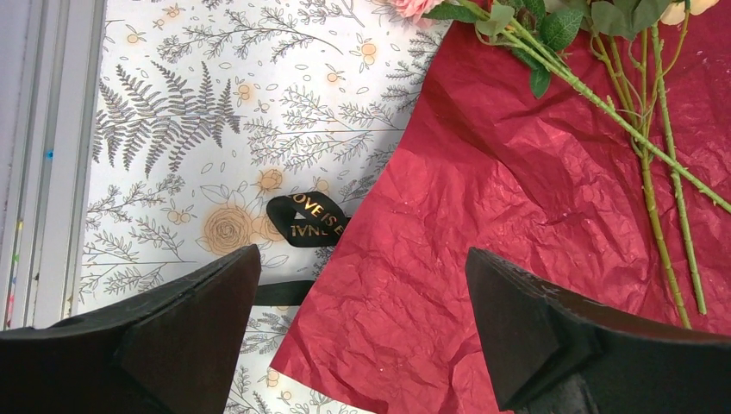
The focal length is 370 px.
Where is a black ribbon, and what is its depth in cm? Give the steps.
Location: (315, 230)
Opposite edges: (306, 193), (310, 247)
Size in the image = sqrt((310 - 306)**2 + (247 - 193)**2) = 54 px
Actual size ~ 4.5 cm
Depth = focal length * actual size / size in the image = 370 * 4.5 / 54 = 30.8 cm
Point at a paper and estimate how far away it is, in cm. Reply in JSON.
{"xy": [509, 180], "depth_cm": 31.6}
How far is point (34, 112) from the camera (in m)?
0.329
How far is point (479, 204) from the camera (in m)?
0.313
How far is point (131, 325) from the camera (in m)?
0.072
